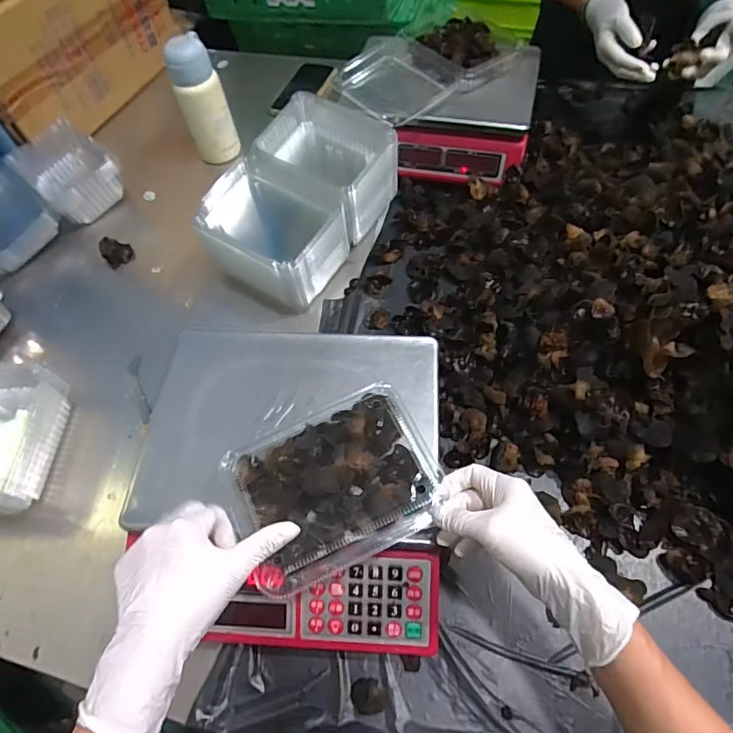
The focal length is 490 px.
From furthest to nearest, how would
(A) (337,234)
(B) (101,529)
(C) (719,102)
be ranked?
(C) (719,102) → (A) (337,234) → (B) (101,529)

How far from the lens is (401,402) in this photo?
496mm

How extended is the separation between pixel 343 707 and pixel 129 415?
0.417 m

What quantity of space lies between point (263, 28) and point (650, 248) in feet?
2.883

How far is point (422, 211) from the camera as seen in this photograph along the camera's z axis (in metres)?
0.764

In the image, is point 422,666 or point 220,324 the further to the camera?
point 220,324

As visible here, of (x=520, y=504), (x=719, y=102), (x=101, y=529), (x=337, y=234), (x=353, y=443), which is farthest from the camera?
(x=719, y=102)

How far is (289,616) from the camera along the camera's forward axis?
456 mm

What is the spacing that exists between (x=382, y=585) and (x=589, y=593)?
19.1 cm

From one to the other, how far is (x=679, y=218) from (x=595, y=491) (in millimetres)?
335

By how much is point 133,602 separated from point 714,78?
8.622ft

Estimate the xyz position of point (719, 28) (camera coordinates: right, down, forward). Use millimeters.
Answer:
(498, -477, 688)

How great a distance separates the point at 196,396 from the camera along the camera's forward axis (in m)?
0.507

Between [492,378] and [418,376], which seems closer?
[418,376]

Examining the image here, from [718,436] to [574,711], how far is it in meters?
0.304

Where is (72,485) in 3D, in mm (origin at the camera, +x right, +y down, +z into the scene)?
(-356, 145, 590)

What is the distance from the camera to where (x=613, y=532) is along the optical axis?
0.506m

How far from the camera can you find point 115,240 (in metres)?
0.769

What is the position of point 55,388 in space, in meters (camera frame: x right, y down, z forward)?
(-0.379, 0.027, 0.594)

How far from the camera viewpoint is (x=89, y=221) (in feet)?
2.642

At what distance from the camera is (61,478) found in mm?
593

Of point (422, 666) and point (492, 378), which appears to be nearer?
point (422, 666)

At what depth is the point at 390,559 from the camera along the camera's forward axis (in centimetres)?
45.5
